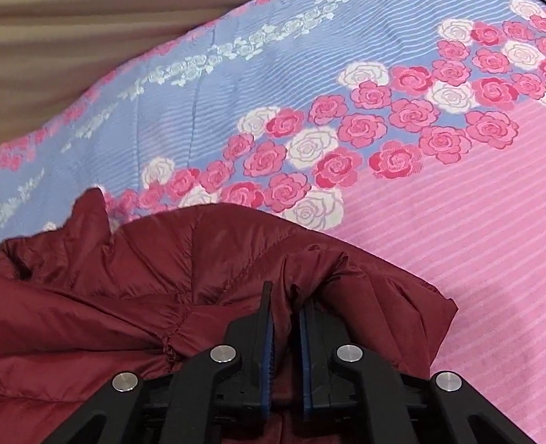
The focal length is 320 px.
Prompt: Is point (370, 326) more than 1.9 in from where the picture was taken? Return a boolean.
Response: True

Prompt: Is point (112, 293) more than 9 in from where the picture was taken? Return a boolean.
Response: False

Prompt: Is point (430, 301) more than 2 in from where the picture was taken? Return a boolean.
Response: True

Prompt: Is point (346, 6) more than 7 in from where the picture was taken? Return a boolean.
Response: True

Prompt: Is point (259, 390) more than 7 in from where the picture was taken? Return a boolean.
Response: False

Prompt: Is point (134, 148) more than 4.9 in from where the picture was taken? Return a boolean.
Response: True

